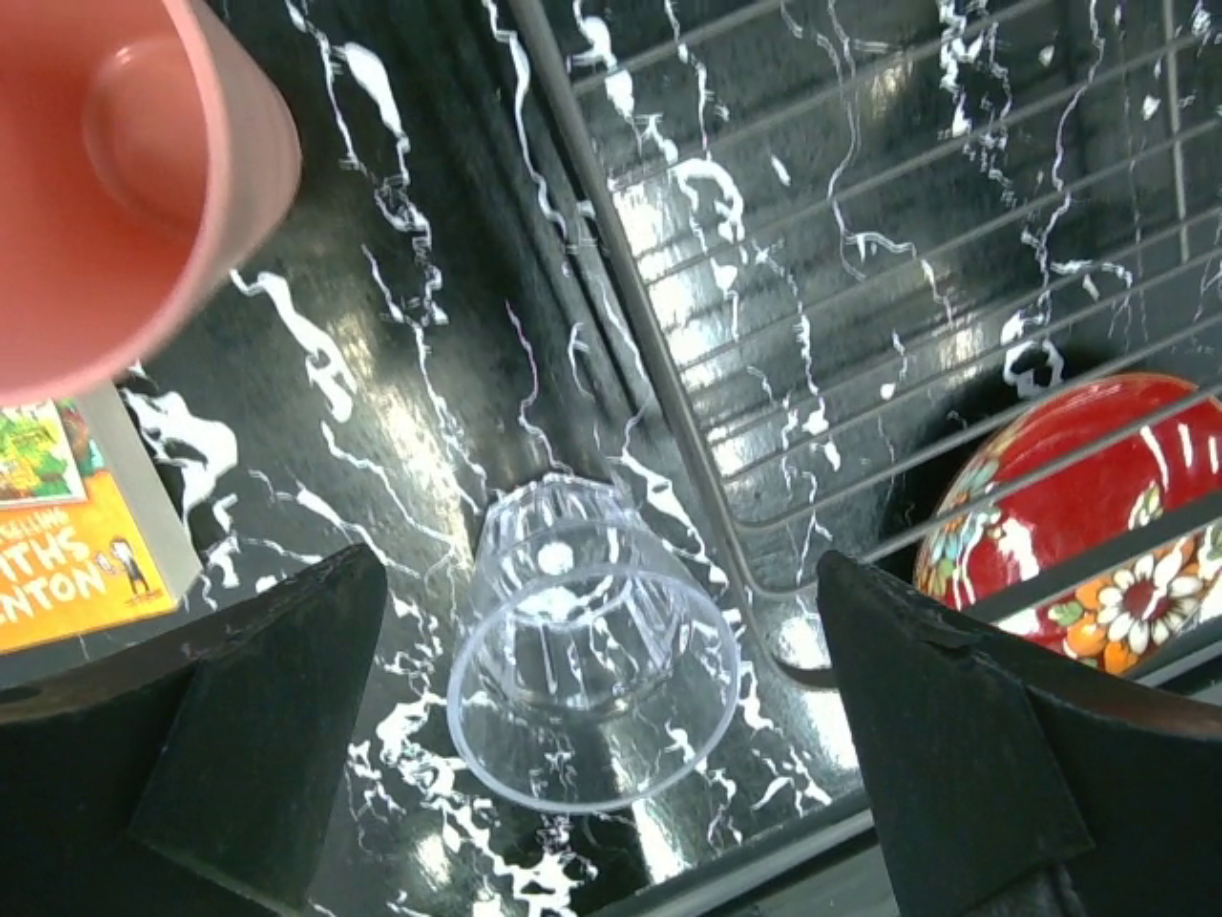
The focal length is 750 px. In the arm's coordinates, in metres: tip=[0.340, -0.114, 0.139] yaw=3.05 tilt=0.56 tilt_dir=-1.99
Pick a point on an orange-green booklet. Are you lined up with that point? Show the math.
Orange-green booklet: pixel (96, 545)
Going straight down, the gripper lands at: (539, 401)
Gap right in the image ≈ -0.142 m
Gap up in the image ≈ -0.035 m
Image right, in the arm's axes = (cos(yaw), sin(yaw)) = (cos(3.05), sin(3.05)) = (-0.996, 0.091)
Image up, in the arm's axes = (-sin(yaw), cos(yaw)) = (-0.091, -0.996)
Move = gap right * image right + gap up * image up = -0.142 * (-0.996, 0.091) + (-0.035) * (-0.091, -0.996) = (0.145, 0.022) m
Target = tip + move = (0.340, -0.114) + (0.145, 0.022) = (0.485, -0.092) m
Length of the move = sqrt(0.145^2 + 0.022^2) = 0.147 m
Lined up (within 0.02 m)? 0.147 >= 0.02, so no
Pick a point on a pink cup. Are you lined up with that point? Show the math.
Pink cup: pixel (149, 153)
Going straight down, the gripper lands at: (539, 401)
Gap right in the image ≈ -0.114 m
Gap up in the image ≈ 0.080 m
Image right, in the arm's axes = (cos(yaw), sin(yaw)) = (cos(3.05), sin(3.05)) = (-0.996, 0.091)
Image up, in the arm's axes = (-sin(yaw), cos(yaw)) = (-0.091, -0.996)
Move = gap right * image right + gap up * image up = -0.114 * (-0.996, 0.091) + 0.080 * (-0.091, -0.996) = (0.106, -0.090) m
Target = tip + move = (0.340, -0.114) + (0.106, -0.090) = (0.446, -0.204) m
Length of the move = sqrt(0.106^2 + (-0.090)^2) = 0.139 m
Lined up (within 0.02 m)? 0.139 >= 0.02, so no
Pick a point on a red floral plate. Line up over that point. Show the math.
Red floral plate: pixel (1121, 616)
Going straight down, the gripper lands at: (539, 401)
Gap right in the image ≈ 0.271 m
Gap up in the image ≈ -0.112 m
Image right, in the arm's axes = (cos(yaw), sin(yaw)) = (cos(3.05), sin(3.05)) = (-0.996, 0.091)
Image up, in the arm's axes = (-sin(yaw), cos(yaw)) = (-0.091, -0.996)
Move = gap right * image right + gap up * image up = 0.271 * (-0.996, 0.091) + (-0.112) * (-0.091, -0.996) = (-0.260, 0.136) m
Target = tip + move = (0.340, -0.114) + (-0.260, 0.136) = (0.080, 0.022) m
Length of the move = sqrt((-0.260)^2 + 0.136^2) = 0.293 m
Lined up to begin with (within 0.02 m)? 0.293 >= 0.02, so no
